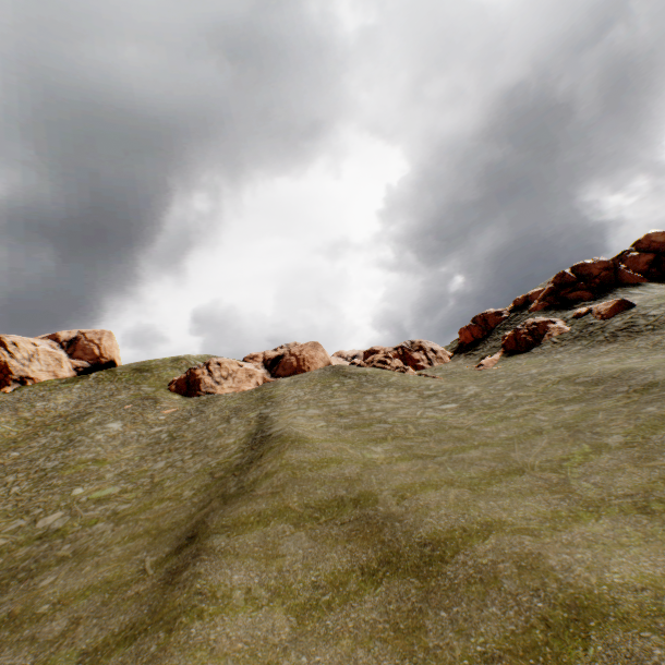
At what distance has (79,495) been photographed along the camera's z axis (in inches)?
856

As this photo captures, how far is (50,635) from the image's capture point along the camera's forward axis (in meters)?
9.93

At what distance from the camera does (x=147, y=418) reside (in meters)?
39.0

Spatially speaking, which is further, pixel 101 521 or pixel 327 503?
pixel 101 521

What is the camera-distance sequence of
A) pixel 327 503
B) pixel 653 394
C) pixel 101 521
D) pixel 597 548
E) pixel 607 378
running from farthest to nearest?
pixel 607 378 > pixel 101 521 > pixel 653 394 > pixel 327 503 > pixel 597 548

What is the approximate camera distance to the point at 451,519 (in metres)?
10.3

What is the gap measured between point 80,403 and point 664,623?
59.5 meters

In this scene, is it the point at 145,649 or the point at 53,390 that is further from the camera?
the point at 53,390

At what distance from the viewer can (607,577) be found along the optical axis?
701cm

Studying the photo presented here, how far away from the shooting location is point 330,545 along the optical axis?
10582 millimetres

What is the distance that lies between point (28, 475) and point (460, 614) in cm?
3198

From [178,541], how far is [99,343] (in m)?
72.0

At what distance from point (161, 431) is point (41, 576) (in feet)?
69.2

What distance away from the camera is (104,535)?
15797 millimetres

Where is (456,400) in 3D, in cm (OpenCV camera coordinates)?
(904, 505, 2573)

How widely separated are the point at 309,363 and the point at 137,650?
1679 inches

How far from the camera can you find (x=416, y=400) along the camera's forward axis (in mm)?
27959

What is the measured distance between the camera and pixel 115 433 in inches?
1331

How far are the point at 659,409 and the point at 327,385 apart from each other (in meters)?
26.4

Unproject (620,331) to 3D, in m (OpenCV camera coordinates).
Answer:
(23.82, 0.03, 29.09)

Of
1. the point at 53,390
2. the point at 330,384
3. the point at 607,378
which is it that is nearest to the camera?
the point at 607,378

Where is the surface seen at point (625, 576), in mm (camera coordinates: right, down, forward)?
(5749, 4807, 6997)

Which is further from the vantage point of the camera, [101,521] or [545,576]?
[101,521]
